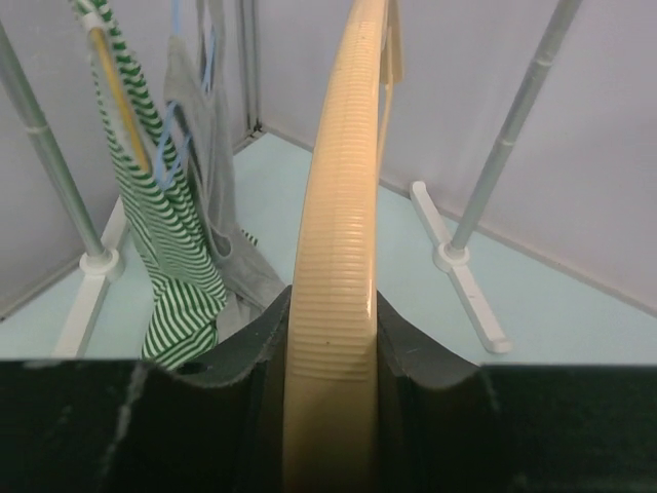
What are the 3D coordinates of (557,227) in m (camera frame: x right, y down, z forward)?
(0.400, -0.038, 0.709)

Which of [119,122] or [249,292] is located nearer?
[119,122]

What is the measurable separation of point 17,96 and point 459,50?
57.4 cm

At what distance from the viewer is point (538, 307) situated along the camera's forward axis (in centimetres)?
66.7

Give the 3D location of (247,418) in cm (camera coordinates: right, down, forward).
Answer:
(-1.3, 2.6, 6.1)

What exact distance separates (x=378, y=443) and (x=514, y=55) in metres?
0.636

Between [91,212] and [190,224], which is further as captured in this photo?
[91,212]

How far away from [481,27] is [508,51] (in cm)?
5.3

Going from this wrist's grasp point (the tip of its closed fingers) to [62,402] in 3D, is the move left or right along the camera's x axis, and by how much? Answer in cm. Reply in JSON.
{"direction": "left", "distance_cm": 2.1}

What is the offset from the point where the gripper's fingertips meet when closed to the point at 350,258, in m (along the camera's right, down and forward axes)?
(0.006, -0.015, -0.050)

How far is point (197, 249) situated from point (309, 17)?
509 millimetres

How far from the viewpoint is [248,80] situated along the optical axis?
858mm

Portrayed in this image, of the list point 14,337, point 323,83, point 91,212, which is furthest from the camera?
point 323,83

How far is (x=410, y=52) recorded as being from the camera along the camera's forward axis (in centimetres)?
65.5

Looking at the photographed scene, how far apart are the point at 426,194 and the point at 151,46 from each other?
1.791ft

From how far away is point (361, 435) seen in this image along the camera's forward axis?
0.282 ft

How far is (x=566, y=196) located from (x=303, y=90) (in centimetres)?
53.4

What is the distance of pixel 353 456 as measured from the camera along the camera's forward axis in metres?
0.085

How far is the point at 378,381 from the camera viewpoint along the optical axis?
0.300ft

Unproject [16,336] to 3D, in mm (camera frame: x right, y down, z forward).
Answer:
(-432, 119, 541)

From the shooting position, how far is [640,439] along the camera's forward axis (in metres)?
0.031

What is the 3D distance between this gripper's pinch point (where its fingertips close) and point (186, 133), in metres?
0.243

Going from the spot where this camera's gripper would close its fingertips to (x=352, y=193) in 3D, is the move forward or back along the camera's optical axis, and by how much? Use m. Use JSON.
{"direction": "back", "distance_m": 0.044}

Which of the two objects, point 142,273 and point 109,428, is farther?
point 142,273

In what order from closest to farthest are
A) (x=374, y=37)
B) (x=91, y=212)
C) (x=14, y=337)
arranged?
(x=374, y=37) < (x=14, y=337) < (x=91, y=212)

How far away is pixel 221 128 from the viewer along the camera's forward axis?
19.64 inches

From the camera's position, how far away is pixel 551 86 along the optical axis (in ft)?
1.887
